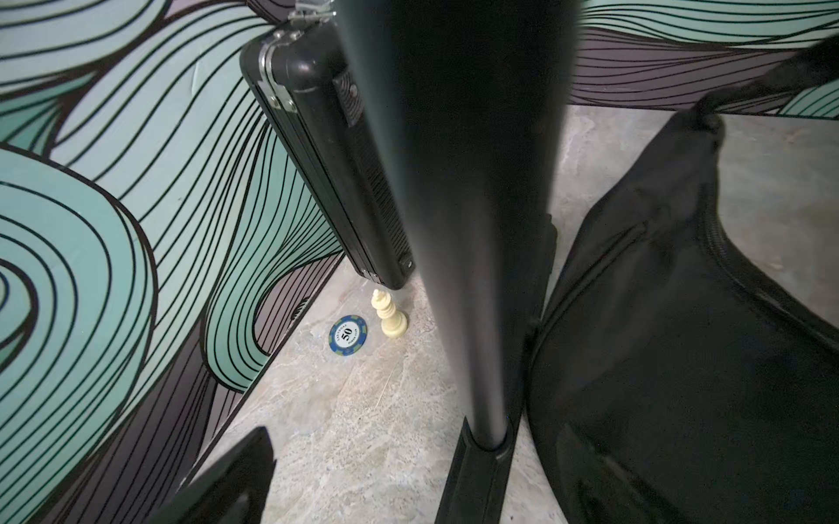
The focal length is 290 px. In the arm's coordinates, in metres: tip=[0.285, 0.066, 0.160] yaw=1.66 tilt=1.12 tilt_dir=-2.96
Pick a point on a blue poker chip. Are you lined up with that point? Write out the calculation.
Blue poker chip: pixel (348, 334)
Spot straight below the gripper: (453, 471)
Offset right in the picture: about -0.100 m
Offset up in the picture: about 0.114 m
Picture right, in the arm's axes = (cos(yaw), sin(yaw)) = (cos(1.66), sin(1.66)) = (-0.089, 0.996)
Picture up, in the arm's axes = (-sin(yaw), cos(yaw)) = (-0.996, -0.089)
Move = offset right * picture right + offset up * picture up = -0.100 * (-0.089, 0.996) + 0.114 * (-0.996, -0.089) = (-0.105, -0.110) m
New position = tip + move = (0.285, 0.066) + (-0.105, -0.110) = (0.180, -0.044) m
Length of the move = sqrt((-0.105)^2 + (-0.110)^2) = 0.152 m
Lined up (within 0.02 m)? 0.152 >= 0.02, so no
